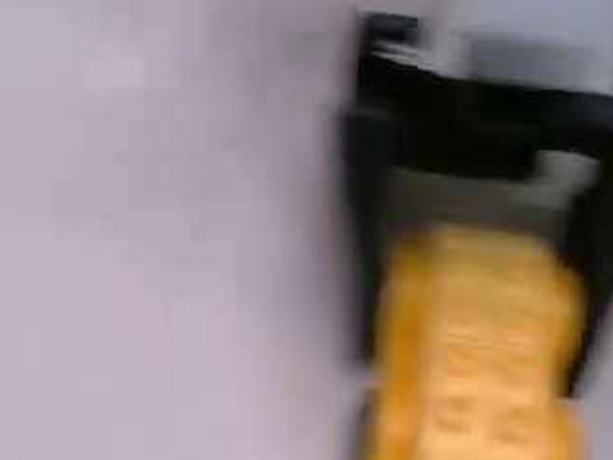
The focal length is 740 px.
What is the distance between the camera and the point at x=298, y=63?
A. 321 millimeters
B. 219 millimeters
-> A.
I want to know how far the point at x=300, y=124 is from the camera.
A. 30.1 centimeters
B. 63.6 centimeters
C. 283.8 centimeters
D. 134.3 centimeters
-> A.
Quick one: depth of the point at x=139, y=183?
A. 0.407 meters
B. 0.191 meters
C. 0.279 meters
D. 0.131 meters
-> C.
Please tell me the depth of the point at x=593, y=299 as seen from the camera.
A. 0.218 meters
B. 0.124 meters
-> A.
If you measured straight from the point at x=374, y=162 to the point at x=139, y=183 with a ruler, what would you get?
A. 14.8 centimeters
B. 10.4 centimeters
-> B.
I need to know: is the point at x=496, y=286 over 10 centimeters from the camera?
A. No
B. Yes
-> B.
